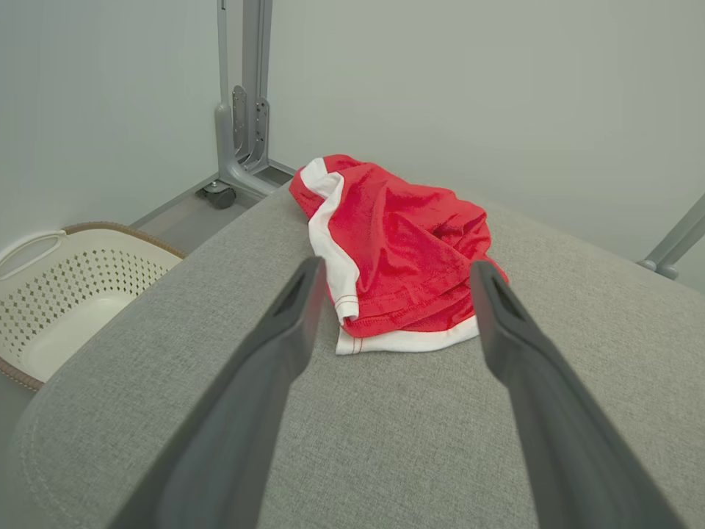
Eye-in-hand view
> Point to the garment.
[396, 250]
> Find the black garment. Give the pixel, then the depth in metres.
I don't see the black garment anywhere in the frame.
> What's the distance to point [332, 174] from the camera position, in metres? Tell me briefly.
About 0.355 m.
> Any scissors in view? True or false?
False
